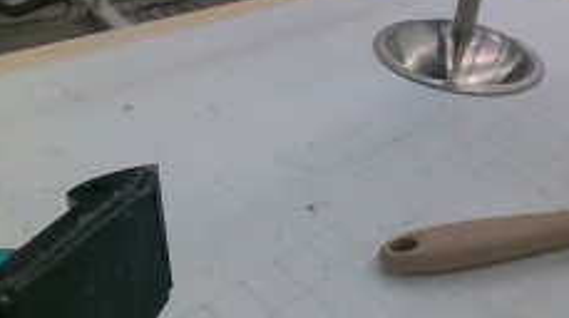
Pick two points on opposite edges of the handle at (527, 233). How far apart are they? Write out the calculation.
Actual span ≈ 2.0 cm
Edge pixels: (525, 214), (531, 254)
Span in the image = √((531 - 525)² + (254 - 214)²) = 40 px
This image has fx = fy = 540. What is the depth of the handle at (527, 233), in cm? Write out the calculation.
Distance from the camera = focal length × actual span / span in the image = 540 × 2.0 / 40 = 27.0 cm
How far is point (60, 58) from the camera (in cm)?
40.4
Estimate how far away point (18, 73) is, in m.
0.378
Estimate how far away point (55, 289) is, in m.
0.061
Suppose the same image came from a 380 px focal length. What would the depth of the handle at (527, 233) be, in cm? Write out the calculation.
Distance from the camera = focal length × actual span / span in the image = 380 × 2.0 / 40 = 19.0 cm
